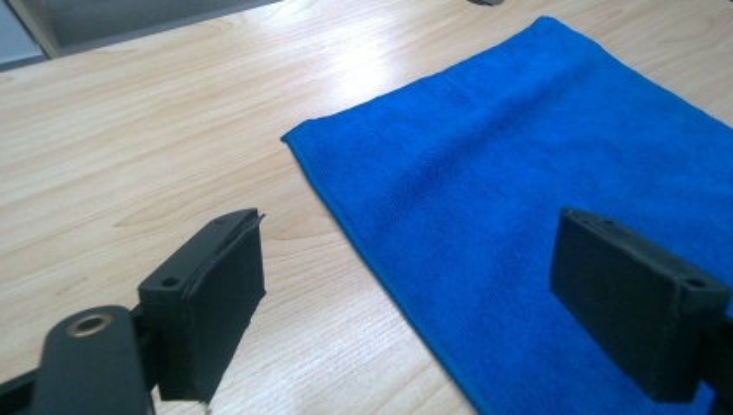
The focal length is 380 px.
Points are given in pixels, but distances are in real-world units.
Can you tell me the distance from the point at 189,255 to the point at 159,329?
0.049ft

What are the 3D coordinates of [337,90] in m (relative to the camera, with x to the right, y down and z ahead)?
(-0.023, -0.090, 0.290)

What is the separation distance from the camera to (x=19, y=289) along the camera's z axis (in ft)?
0.613

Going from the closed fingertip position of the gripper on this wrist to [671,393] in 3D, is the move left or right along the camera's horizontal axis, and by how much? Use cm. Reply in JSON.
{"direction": "right", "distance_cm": 4.6}

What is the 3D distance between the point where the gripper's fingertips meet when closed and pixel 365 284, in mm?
93

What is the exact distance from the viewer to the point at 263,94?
0.283 meters

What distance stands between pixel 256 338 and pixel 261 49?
24.1cm

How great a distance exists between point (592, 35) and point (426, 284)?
324 mm

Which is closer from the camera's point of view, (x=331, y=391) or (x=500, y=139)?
(x=331, y=391)

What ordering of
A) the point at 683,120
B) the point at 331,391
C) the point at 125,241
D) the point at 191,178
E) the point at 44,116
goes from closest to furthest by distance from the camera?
the point at 331,391
the point at 125,241
the point at 191,178
the point at 44,116
the point at 683,120

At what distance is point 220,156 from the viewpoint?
0.245 meters

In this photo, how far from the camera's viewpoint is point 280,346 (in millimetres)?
179

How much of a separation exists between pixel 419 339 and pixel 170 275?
14.3 cm

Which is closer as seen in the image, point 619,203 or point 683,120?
point 619,203

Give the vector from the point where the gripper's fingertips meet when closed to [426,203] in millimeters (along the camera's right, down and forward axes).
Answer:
(26, -10, 115)

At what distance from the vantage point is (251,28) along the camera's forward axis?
1.089ft

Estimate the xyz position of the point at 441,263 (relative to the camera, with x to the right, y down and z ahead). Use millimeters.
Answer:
(41, 31, 207)

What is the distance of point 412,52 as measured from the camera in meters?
0.326

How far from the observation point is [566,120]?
283 millimetres

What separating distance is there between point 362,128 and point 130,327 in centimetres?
22.0

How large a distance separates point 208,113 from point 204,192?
0.072 meters

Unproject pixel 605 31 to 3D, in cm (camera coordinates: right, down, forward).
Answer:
(23.5, -17.3, 36.7)

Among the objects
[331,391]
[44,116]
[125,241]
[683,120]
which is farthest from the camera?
[683,120]

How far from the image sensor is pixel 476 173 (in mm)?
245

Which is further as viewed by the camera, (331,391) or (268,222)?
(268,222)

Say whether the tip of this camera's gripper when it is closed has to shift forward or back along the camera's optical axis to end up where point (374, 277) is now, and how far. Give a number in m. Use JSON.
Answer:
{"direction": "forward", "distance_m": 0.089}

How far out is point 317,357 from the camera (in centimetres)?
17.7
